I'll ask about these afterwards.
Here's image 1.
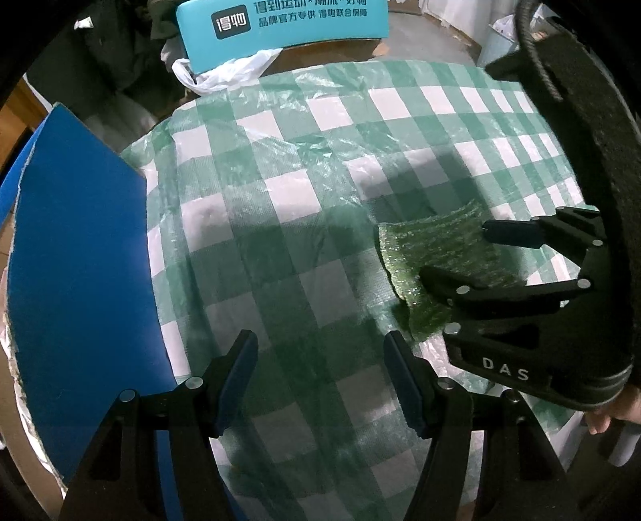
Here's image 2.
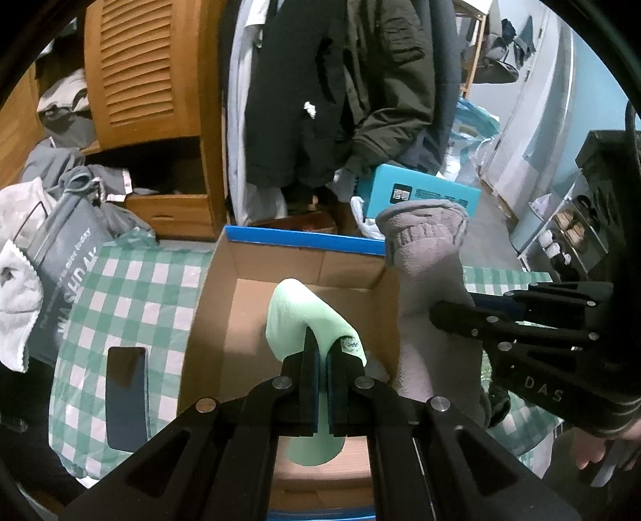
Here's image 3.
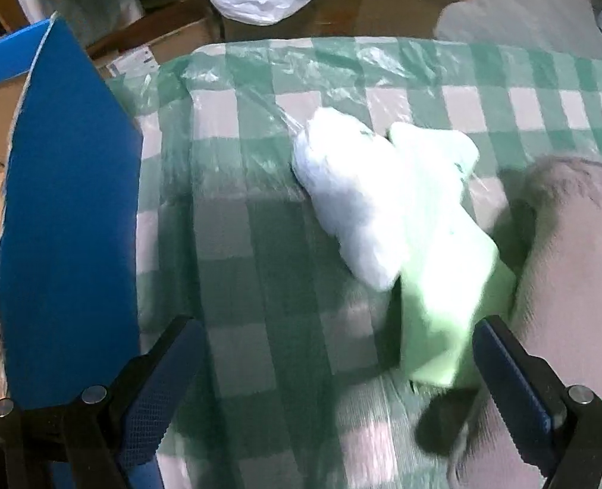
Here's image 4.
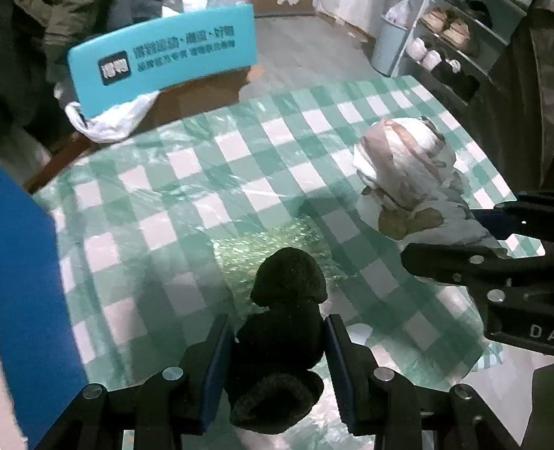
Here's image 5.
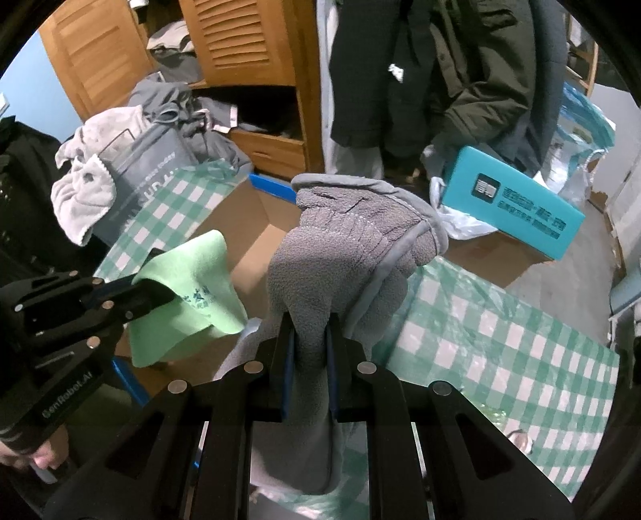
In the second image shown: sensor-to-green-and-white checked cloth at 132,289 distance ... 0.324 m
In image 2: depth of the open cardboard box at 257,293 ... 0.358 m
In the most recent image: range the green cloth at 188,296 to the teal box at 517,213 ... 0.552 m
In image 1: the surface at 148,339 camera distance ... 0.119 m
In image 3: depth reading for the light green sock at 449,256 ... 0.191 m
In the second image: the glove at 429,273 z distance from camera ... 0.146 m
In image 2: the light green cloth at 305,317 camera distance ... 0.124 m
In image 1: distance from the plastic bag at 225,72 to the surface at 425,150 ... 0.312 m
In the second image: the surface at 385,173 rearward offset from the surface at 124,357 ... 0.253 m
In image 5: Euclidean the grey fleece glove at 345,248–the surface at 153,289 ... 0.109 m
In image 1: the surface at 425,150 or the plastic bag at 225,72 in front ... the surface at 425,150
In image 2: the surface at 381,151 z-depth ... 0.476 m
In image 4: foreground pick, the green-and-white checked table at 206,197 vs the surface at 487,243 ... the surface at 487,243
